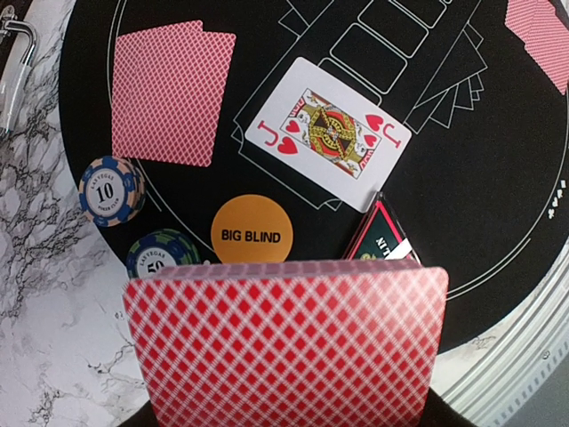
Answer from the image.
Going straight from the deck at x=284, y=342 to the orange Big Blind disc at x=252, y=236 covers 12.7 centimetres.
From the lens, the orange Big Blind disc at x=252, y=236 is about 17.6 centimetres away.
Along the camera's viewing axis, the surface at x=140, y=101 is 16.6 centimetres out.
In terms of distance to the camera, between the deck at x=284, y=342 and the surface at x=164, y=220 the larger belongs to the surface at x=164, y=220.
The distance between the lens and the surface at x=506, y=396 is 22.0 centimetres.
The depth of the surface at x=177, y=159 is 17.2 centimetres.
The photo places the surface at x=134, y=131 at a depth of 16.7 centimetres.
